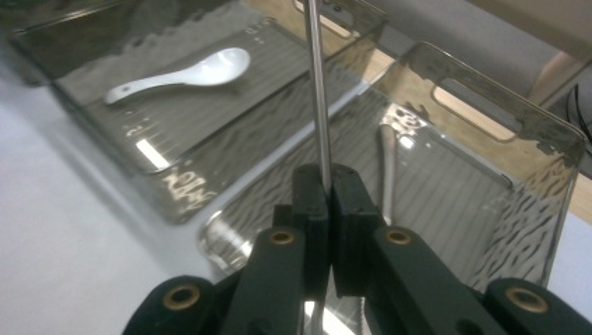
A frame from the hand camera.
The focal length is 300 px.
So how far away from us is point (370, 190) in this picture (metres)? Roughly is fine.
About 0.27m.
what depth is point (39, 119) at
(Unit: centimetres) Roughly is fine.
About 25cm.
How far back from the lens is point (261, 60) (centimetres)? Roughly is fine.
About 34cm.
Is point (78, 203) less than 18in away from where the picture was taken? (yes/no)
Yes.
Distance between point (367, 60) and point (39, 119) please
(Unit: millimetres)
About 308mm.
